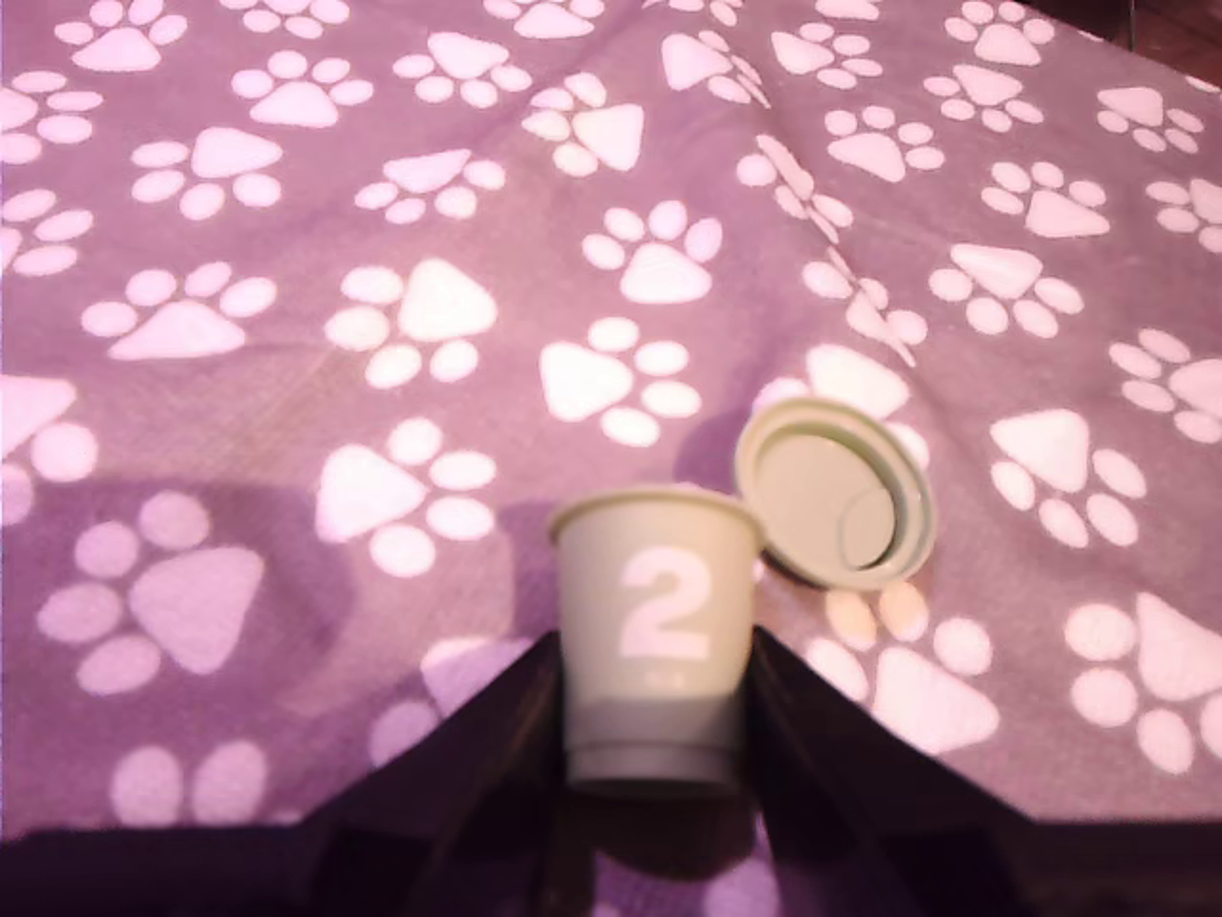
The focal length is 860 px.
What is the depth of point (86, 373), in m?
0.158
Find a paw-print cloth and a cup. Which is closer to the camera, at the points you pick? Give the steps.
Paw-print cloth: pixel (375, 281), depth ≈ 17.9 cm
Cup: pixel (655, 558), depth ≈ 11.2 cm
Comparison: 11.2 < 17.9
Answer: cup
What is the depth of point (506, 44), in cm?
23.8
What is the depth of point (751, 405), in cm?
16.8
